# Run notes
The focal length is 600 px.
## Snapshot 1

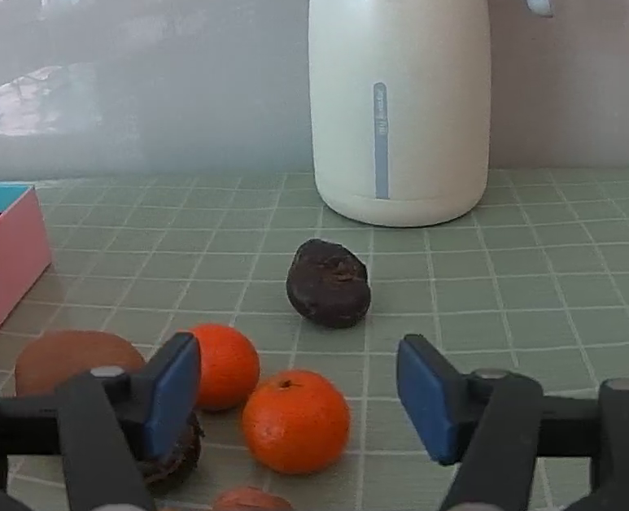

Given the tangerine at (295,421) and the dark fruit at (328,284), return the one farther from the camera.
the dark fruit

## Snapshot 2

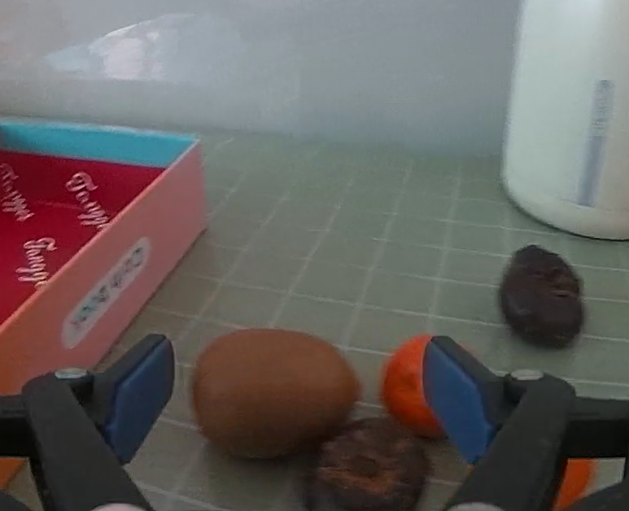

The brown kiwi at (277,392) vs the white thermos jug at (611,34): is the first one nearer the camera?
yes

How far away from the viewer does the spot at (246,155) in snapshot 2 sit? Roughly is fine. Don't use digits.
forty-seven centimetres

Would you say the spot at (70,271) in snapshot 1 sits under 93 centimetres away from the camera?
yes

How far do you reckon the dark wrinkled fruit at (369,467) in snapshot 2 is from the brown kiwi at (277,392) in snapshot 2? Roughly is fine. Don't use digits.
four centimetres

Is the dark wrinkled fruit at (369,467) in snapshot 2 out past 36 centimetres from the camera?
no

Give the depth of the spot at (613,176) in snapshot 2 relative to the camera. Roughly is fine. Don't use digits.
thirty-three centimetres

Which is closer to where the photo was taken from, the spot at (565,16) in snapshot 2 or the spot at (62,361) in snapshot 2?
the spot at (62,361) in snapshot 2

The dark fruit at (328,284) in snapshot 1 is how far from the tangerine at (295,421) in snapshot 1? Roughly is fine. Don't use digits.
eleven centimetres

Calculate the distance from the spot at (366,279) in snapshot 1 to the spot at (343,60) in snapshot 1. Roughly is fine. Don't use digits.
fifteen centimetres

